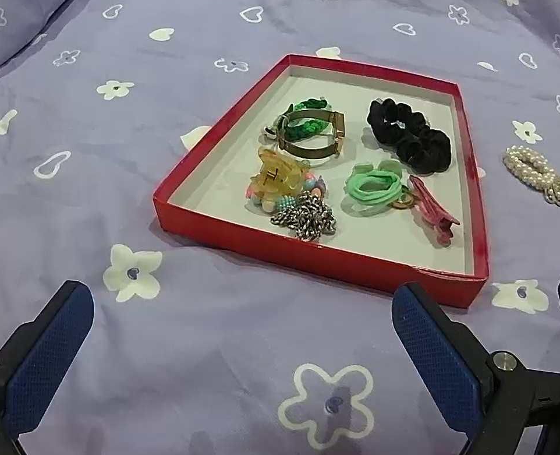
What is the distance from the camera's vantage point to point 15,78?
362mm

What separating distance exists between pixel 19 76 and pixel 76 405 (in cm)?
45.1

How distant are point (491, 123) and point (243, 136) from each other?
283mm

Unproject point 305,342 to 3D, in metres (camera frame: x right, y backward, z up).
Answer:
(0.013, -0.171, -0.057)

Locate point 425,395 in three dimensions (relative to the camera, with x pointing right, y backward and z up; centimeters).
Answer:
(7.0, -14.8, -8.1)

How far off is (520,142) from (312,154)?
0.830 feet

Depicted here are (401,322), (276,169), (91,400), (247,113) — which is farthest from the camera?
(247,113)

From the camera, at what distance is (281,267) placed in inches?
8.23

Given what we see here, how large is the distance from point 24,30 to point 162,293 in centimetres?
52.4

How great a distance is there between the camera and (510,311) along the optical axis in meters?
0.176

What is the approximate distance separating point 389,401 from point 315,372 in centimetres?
3.7

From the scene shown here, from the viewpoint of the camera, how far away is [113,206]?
235 millimetres

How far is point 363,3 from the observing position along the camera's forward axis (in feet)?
1.632

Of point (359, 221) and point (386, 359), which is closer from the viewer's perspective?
point (386, 359)

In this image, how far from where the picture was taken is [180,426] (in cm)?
14.4

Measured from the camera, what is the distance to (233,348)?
17.1 centimetres

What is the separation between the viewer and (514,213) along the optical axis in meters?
0.252

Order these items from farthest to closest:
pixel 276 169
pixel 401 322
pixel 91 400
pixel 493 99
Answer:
pixel 493 99, pixel 276 169, pixel 91 400, pixel 401 322

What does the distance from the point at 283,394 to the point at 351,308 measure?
6.2cm

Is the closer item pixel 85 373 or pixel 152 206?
pixel 85 373

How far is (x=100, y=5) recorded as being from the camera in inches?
19.14

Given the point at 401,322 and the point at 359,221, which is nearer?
the point at 401,322

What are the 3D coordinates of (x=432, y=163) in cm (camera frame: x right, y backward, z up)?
(12.8, -27.8, 5.0)
